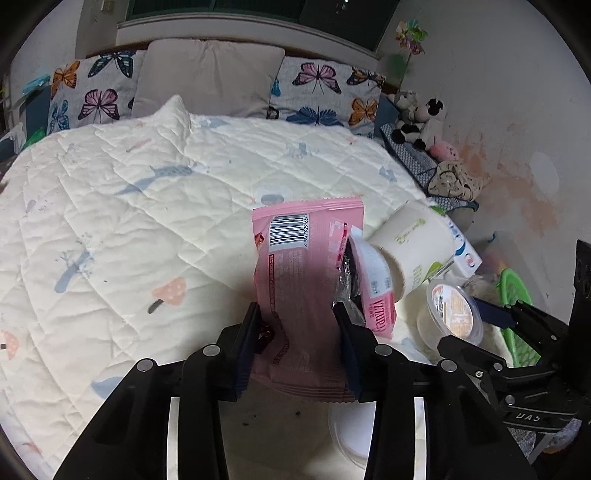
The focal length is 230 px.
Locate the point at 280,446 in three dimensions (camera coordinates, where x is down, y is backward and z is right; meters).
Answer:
(0.116, -0.098, -0.009)

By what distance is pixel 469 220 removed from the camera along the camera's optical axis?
86.0cm

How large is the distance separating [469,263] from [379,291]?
155 mm

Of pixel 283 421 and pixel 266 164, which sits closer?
pixel 283 421

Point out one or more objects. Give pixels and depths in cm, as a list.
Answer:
- pink snack wrapper (296, 280): 10.7 cm

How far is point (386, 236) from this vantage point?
0.17 m

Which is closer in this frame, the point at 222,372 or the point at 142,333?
the point at 222,372

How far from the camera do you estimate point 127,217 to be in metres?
0.16

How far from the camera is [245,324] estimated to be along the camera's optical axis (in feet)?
0.32

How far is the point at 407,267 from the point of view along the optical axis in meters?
0.14

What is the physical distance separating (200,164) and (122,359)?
20.4 centimetres

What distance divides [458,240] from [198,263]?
0.26 meters

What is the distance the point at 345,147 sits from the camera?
358mm

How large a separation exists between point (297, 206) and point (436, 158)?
114.9cm

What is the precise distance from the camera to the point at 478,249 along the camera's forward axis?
86.0 cm

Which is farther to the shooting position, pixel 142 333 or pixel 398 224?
pixel 398 224

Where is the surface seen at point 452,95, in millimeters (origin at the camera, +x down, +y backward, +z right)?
(-886, -826, 899)

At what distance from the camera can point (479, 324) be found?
0.15 m
